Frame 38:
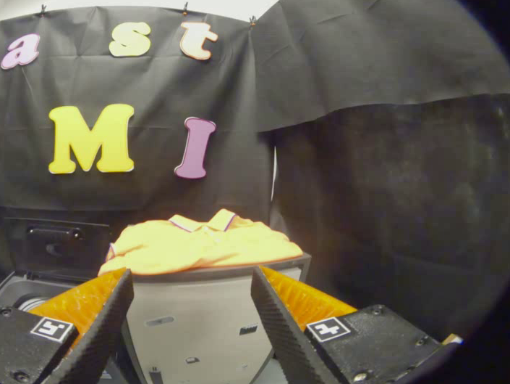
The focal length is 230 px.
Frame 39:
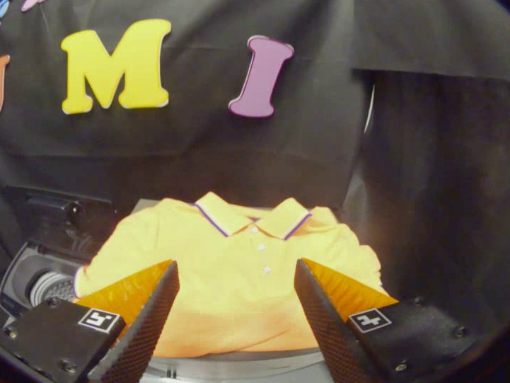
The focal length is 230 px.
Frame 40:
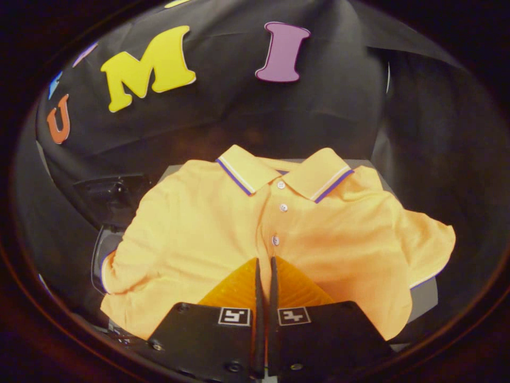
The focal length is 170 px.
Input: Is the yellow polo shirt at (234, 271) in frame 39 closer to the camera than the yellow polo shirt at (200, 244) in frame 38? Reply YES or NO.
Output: YES
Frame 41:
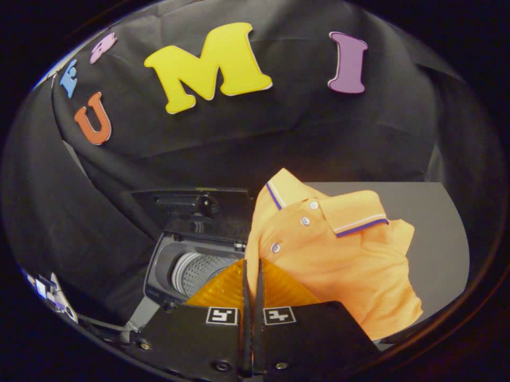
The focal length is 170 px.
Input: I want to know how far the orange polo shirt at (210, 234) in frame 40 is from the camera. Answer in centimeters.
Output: 16.1
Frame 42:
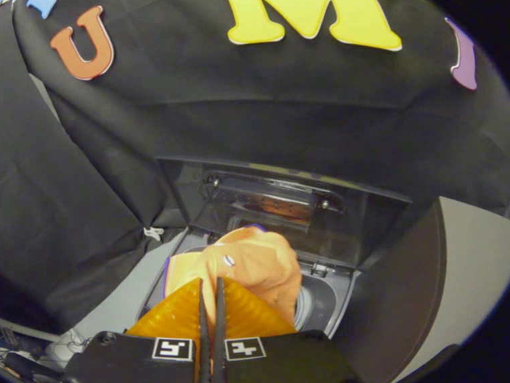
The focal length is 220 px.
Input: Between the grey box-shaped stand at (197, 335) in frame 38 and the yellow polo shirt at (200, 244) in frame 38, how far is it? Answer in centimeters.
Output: 22.5
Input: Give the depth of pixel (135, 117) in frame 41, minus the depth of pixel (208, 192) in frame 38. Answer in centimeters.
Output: -50.6
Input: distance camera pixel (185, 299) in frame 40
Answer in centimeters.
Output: 11.0
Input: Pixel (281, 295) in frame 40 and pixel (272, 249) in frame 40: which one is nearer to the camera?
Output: pixel (281, 295) in frame 40
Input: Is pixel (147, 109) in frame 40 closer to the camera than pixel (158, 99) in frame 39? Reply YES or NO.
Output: YES
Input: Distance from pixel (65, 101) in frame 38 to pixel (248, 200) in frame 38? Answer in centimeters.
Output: 92.6
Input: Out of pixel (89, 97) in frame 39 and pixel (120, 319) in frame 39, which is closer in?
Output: pixel (120, 319) in frame 39
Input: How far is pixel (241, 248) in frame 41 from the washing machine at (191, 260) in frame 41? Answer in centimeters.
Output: 19.9
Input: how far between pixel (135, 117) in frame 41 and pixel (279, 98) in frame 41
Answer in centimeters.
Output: 53.4
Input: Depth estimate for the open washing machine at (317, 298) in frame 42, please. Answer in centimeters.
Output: 35.4
